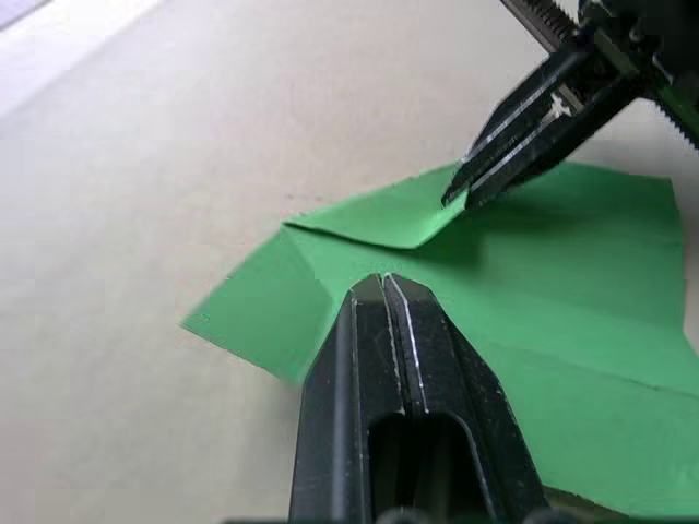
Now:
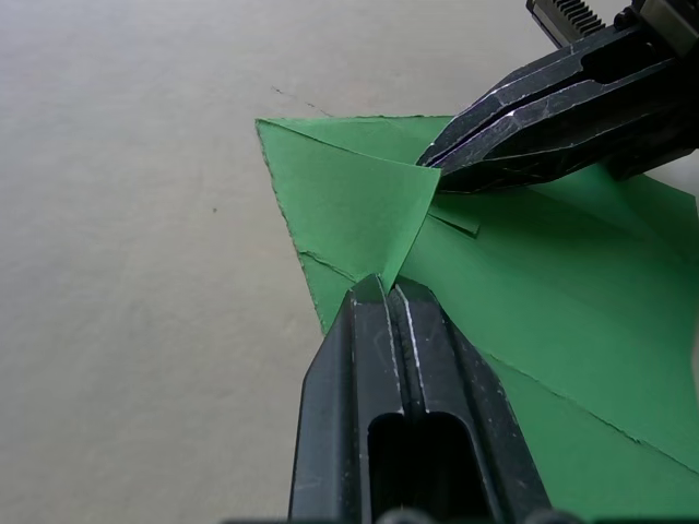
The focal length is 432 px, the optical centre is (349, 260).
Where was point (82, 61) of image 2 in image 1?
[137, 225]
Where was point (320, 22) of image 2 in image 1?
[304, 118]
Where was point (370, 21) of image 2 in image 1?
[344, 101]
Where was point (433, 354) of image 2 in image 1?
on the gripper
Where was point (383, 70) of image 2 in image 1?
[368, 144]
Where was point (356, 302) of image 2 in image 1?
on the gripper
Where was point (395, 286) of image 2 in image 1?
on the gripper
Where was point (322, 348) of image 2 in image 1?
on the gripper
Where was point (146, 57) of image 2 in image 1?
[181, 203]
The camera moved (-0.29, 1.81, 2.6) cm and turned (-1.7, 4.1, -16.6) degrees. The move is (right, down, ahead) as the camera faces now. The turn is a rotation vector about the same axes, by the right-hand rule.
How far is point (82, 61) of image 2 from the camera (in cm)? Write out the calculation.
In image 1: (137, 225)
Lens distortion: small
Corrected for the turn = (137, 225) rotated by (1.7, -4.1, 16.6) degrees = (118, 144)
Parallax in y = 144 - 61 = 83 px
Pixels from centre = 144 - 260 = -116 px
Depth = (focal length * move down - pixels from centre * move ahead) / parallax = (432 * 1.81 - (-116) * 2.6) / 83 = (781.92 - (-301.6)) / 83 = 1083.52 / 83 = 13.1 cm
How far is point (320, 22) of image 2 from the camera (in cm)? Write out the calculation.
In image 1: (304, 118)
Lens distortion: small
Corrected for the turn = (304, 118) rotated by (1.7, -4.1, 16.6) degrees = (318, 91)
Parallax in y = 91 - 22 = 69 px
Pixels from centre = 91 - 260 = -169 px
Depth = (focal length * move down - pixels from centre * move ahead) / parallax = (432 * 1.81 - (-169) * 2.6) / 69 = (781.92 - (-439.4)) / 69 = 1221.32 / 69 = 17.7 cm
